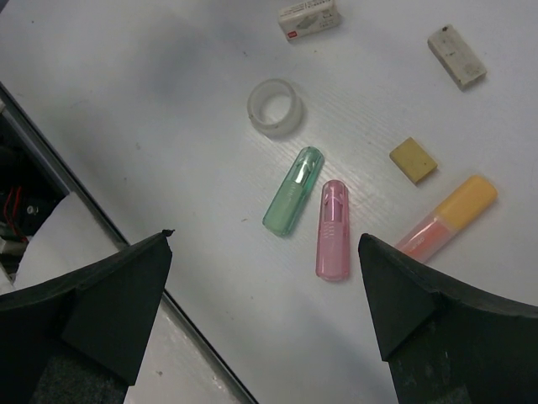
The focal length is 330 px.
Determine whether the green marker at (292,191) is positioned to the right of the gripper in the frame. yes
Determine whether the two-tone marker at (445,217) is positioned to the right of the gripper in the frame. yes
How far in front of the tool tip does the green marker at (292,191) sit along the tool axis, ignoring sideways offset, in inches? 4.5 in
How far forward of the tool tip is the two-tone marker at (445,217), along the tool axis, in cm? 6.7 cm
